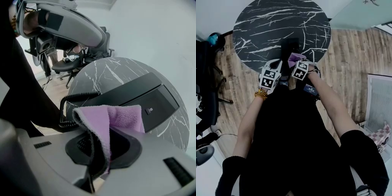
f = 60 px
Input: Under 0.2 metres from the camera, the phone @ 143,95?
Output: Yep.
Input: Under 0.3 metres from the camera, pixel 74,123?
Output: Yep.
Input: Under 0.55 metres from the camera, pixel 74,83?
Output: Yep.
